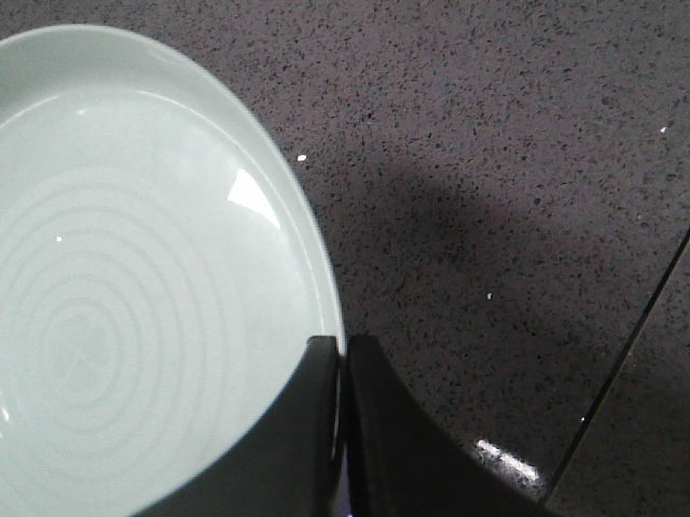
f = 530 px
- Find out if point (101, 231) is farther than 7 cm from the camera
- Yep
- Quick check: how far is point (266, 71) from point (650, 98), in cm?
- Approximately 21.4 cm
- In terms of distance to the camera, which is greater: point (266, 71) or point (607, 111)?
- Point (266, 71)
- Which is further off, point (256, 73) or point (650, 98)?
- Point (256, 73)
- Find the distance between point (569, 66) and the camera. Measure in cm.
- Approximately 26.4 cm
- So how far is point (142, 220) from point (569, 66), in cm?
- Approximately 21.8 cm
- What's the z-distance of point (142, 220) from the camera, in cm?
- Approximately 15.0 cm
